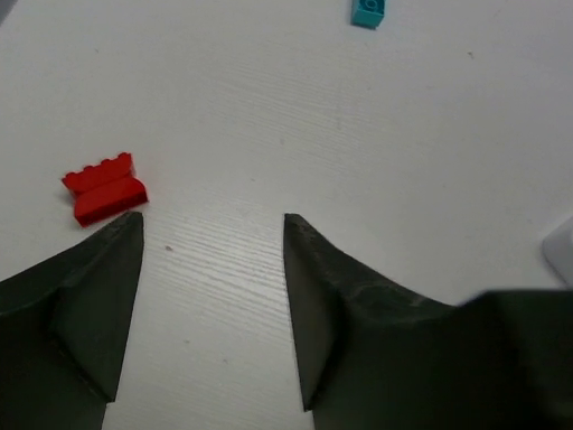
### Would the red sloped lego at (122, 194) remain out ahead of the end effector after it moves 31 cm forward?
no

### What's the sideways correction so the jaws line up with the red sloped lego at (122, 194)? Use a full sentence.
The off-center distance of the red sloped lego at (122, 194) from the gripper centerline is 8.4 cm left.

